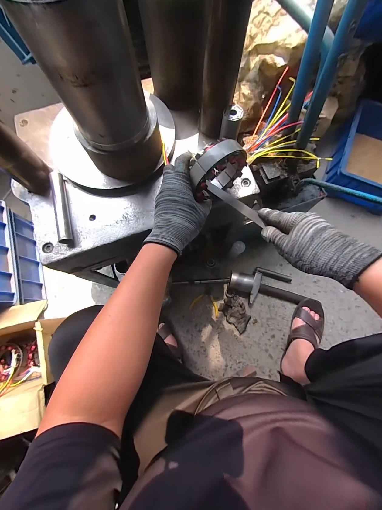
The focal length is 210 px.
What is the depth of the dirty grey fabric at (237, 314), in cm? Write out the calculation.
Opposite edges: (225, 295), (246, 329)
Physical span: about 15.0 cm
Apparent span = sqrt((246 - 225)^2 + (329 - 295)^2) = 40 px
Distance from the camera = focal length * physical span / apparent span = 210 * 15.0 / 40 = 78.8 cm
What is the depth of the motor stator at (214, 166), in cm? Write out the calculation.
Opposite edges: (190, 179), (246, 154)
Physical span: about 10.8 cm
Apparent span = sqrt((246 - 190)^2 + (179 - 154)^2) = 61 px
Distance from the camera = focal length * physical span / apparent span = 210 * 10.8 / 61 = 37.2 cm
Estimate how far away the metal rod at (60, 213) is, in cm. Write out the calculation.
Opposite edges: (56, 171), (66, 244)
Physical span: about 14.5 cm
Apparent span = sqrt((66 - 56)^2 + (244 - 171)^2) = 74 px
Distance from the camera = focal length * physical span / apparent span = 210 * 14.5 / 74 = 41.1 cm
